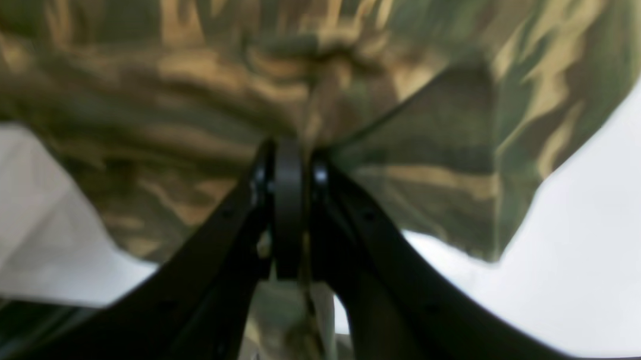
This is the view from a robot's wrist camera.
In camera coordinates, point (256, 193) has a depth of 90 mm.
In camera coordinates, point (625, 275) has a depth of 205 mm.
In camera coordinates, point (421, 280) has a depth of 64 mm.
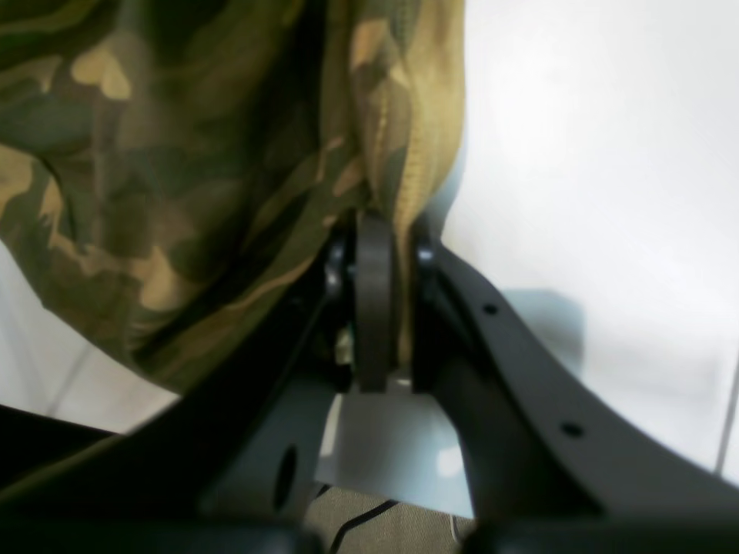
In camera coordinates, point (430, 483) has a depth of 130 mm.
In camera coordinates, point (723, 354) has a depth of 95 mm.
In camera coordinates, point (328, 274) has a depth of 92 mm.
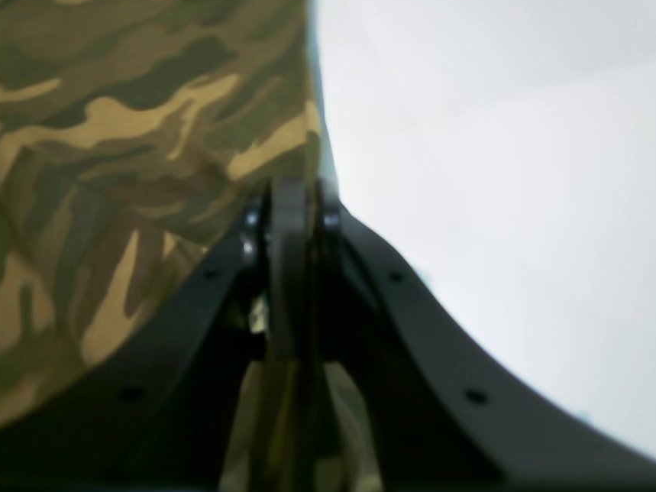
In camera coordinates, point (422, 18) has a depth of 177 mm.
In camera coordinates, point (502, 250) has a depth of 185 mm.
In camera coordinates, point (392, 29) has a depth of 178 mm.
